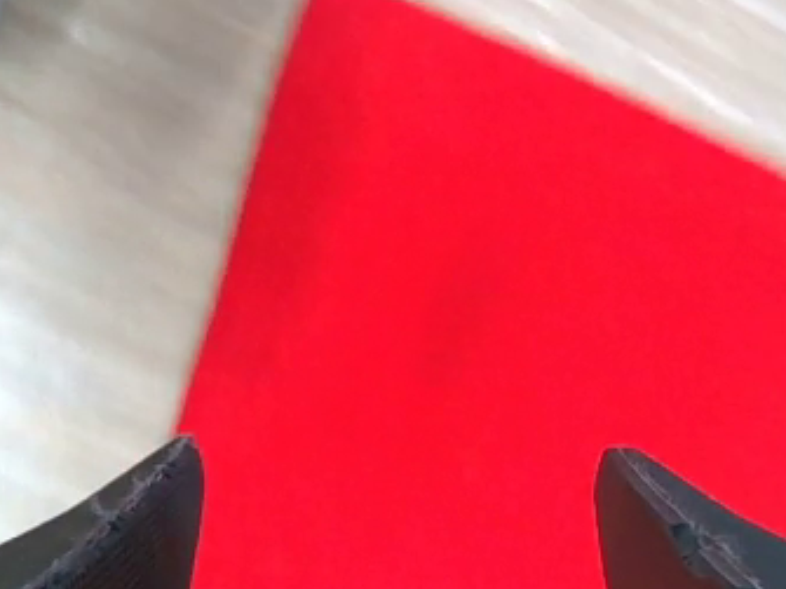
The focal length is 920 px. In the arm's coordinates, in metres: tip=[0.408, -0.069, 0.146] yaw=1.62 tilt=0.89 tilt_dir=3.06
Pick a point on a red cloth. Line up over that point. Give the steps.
Red cloth: pixel (500, 273)
Where the gripper would land: (344, 414)
Offset right in the picture ≈ 0.048 m
Offset up in the picture ≈ 0.044 m
Picture right, in the arm's axes = (cos(yaw), sin(yaw)) = (cos(1.62), sin(1.62)) = (-0.049, 0.999)
Picture up, in the arm's axes = (-sin(yaw), cos(yaw)) = (-0.999, -0.049)
Move = offset right × picture right + offset up × picture up = 0.048 × (-0.049, 0.999) + 0.044 × (-0.999, -0.049) = (-0.046, 0.046) m
Goal = tip + move = (0.408, -0.069) + (-0.046, 0.046) = (0.362, -0.023) m
Distance to move = √((-0.046)² + 0.046²) = 0.065 m
Lined up already (within 0.02 m)? 0.065 ≥ 0.02, so no
